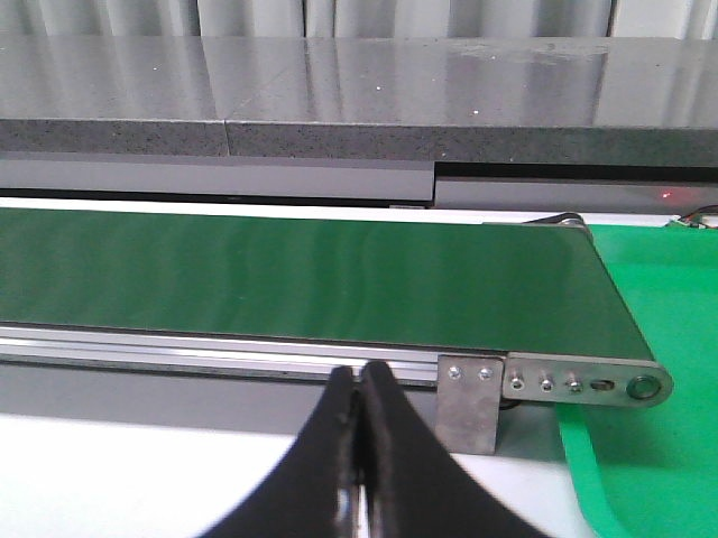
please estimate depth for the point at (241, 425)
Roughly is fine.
34 centimetres.

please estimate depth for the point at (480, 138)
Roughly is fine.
56 centimetres.

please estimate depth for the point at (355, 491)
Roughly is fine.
8 centimetres.

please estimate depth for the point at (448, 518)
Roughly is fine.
6 centimetres.

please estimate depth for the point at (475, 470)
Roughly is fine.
31 centimetres.

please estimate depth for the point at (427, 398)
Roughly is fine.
32 centimetres.

